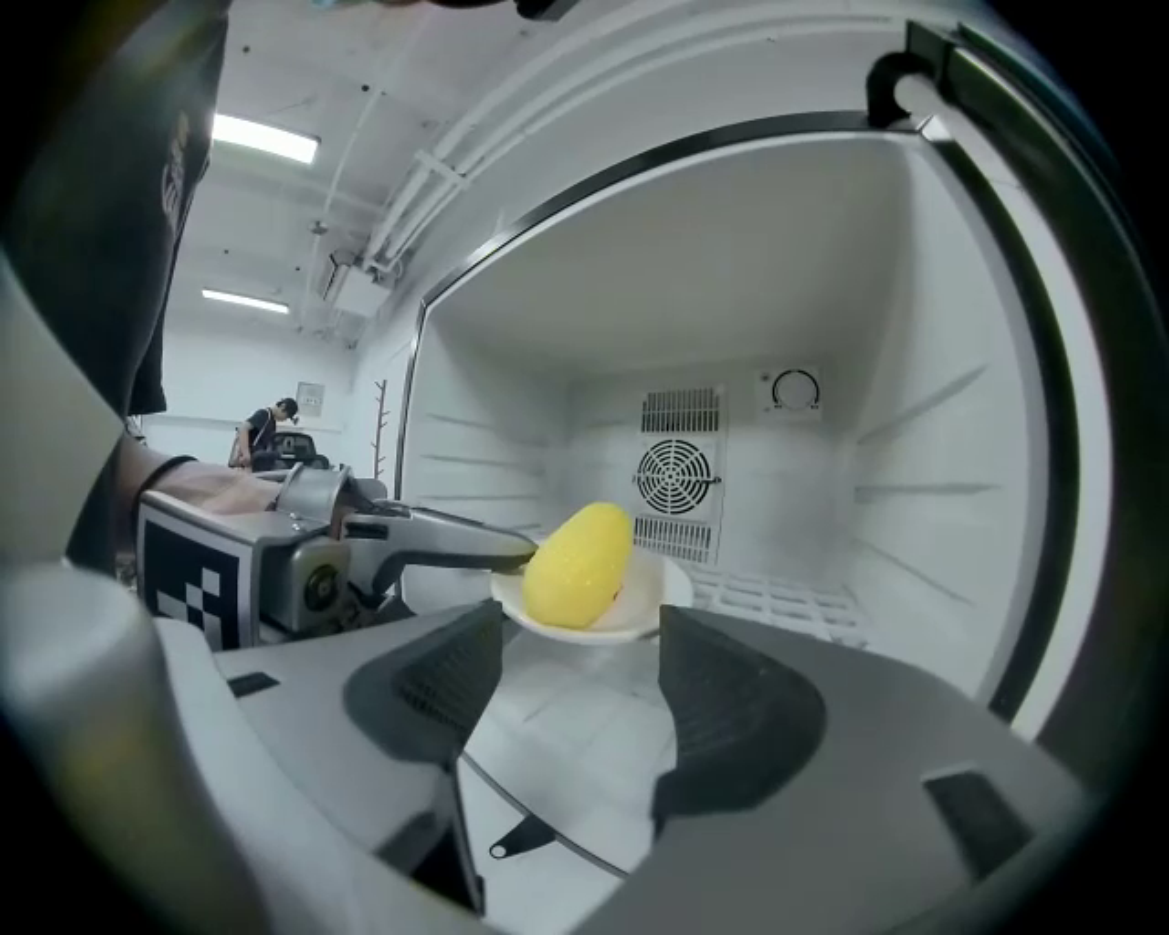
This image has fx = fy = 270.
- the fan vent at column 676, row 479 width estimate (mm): 79
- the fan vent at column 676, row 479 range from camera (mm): 284
